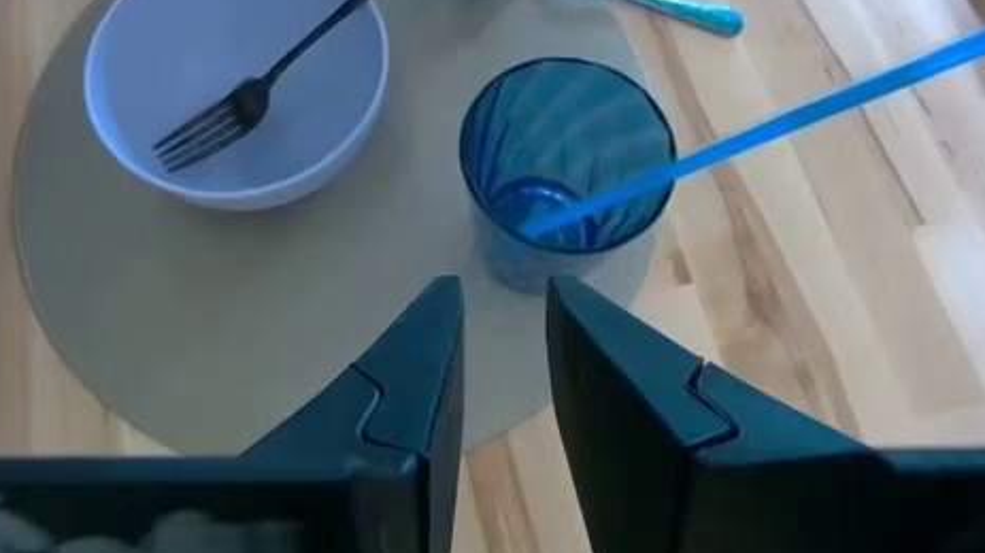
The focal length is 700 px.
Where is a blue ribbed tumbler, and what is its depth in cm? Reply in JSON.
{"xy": [564, 179], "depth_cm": 37.6}
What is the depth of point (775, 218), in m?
0.394
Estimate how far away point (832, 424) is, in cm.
35.1
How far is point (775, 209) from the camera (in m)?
0.396
